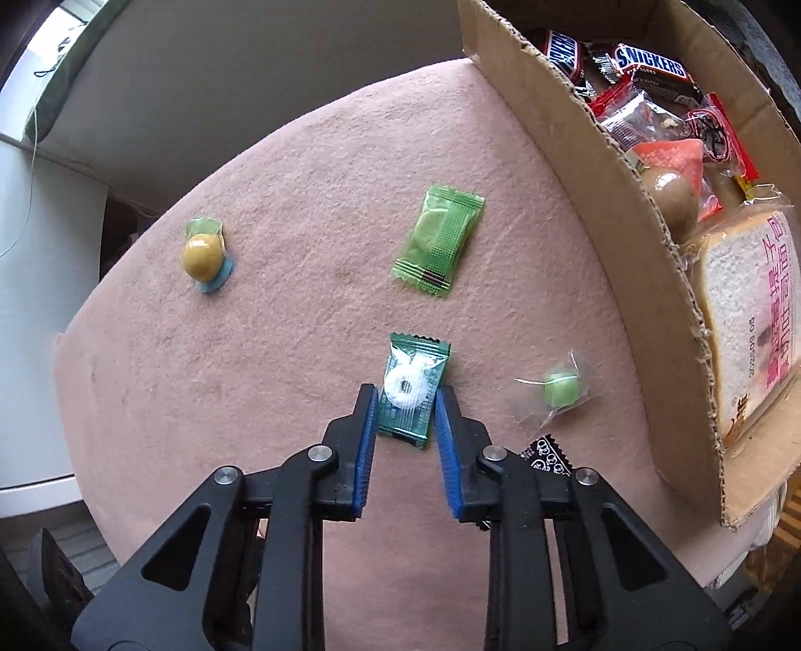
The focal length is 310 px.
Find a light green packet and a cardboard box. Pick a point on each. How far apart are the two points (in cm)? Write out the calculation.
Light green packet: pixel (426, 261), depth ≈ 12.7 cm
Cardboard box: pixel (627, 229), depth ≈ 7.4 cm
Gap in the image plane ≈ 5.9 cm
Depth gap = 12.7 − 7.4 = 5.3 cm
Straight-line distance = √(gap in the image plane² + depth gap²) = √(5.9² + 5.3²) = 7.9 cm
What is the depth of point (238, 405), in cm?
14.6
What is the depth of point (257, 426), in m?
0.143
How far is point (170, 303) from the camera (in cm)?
16.3
